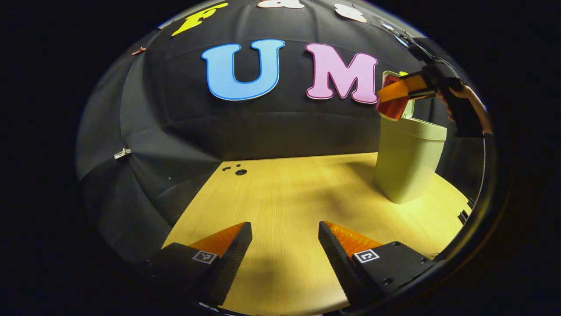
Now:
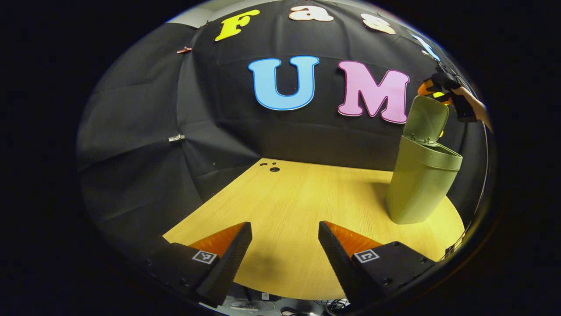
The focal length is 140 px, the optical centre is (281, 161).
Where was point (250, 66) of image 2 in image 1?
[204, 54]
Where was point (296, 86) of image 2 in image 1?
[257, 71]
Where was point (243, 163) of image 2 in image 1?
[202, 171]
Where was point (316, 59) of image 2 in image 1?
[281, 42]
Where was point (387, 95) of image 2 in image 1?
[357, 76]
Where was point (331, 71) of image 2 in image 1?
[297, 54]
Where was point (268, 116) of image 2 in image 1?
[225, 111]
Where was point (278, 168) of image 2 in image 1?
[245, 170]
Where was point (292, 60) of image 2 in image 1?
[253, 44]
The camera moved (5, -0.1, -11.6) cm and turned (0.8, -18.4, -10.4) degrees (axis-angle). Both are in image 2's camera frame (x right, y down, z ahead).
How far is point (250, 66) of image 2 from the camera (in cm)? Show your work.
Match in image 1: (204, 54)
Lens distortion: too large to triangulate
Depth ≈ 53.8 cm
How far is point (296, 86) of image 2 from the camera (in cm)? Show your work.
Match in image 1: (257, 71)
Lens distortion: too large to triangulate
Depth ≈ 55.0 cm
